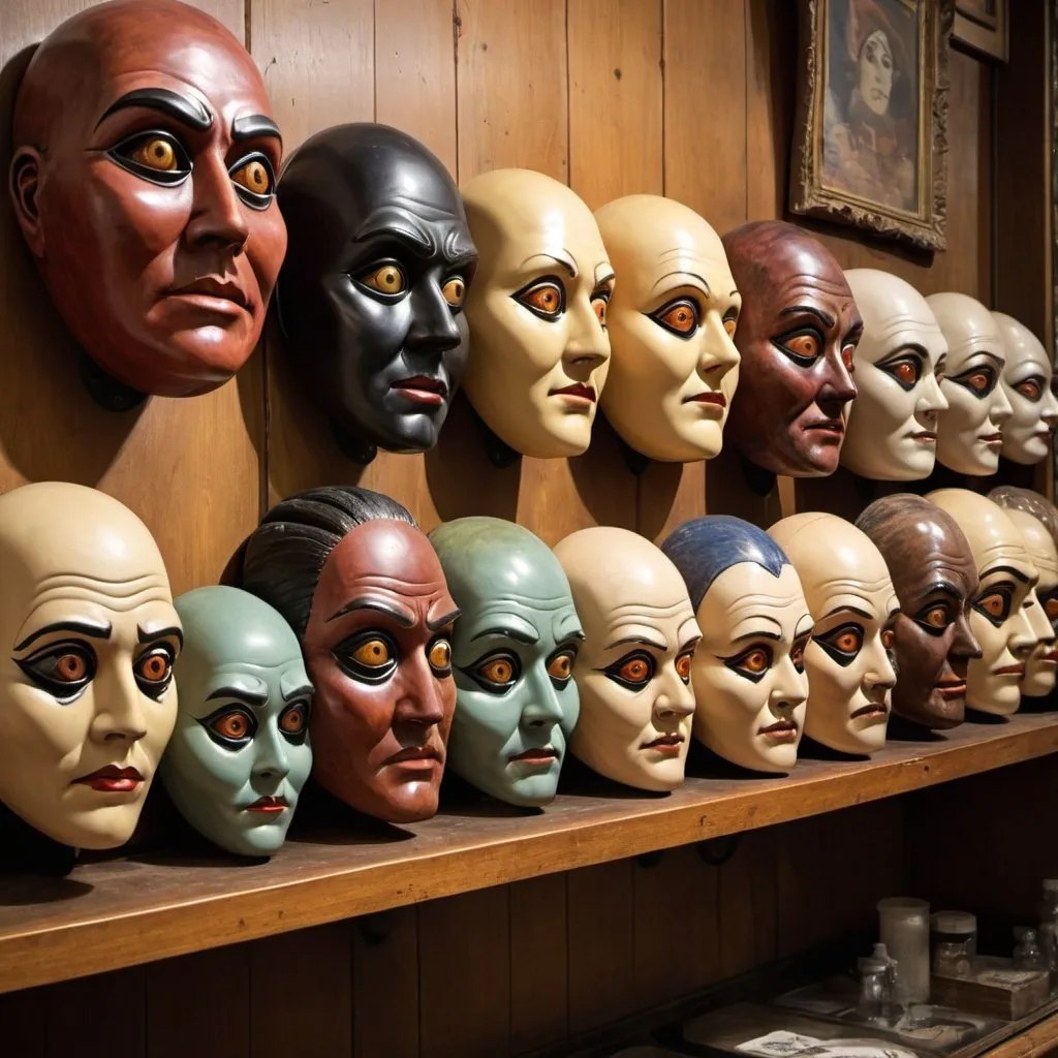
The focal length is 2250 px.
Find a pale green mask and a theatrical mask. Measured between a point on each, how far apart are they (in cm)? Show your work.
Pale green mask: pixel (510, 659), depth ≈ 173.4 cm
Theatrical mask: pixel (375, 284), depth ≈ 172.5 cm
Difference in the image plane ≈ 30.6 cm
Depth difference = 173.4 − 172.5 = 0.9 cm
Distance = √(difference in the image plane² + depth difference²) = √(30.6² + 0.9²) = 30.6 cm
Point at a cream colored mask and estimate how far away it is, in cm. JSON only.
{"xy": [536, 311], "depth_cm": 185.1}
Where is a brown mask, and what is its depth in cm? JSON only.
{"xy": [791, 349], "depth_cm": 208.9}
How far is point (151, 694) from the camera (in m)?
1.508
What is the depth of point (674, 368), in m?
1.962
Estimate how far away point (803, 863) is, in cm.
238.1
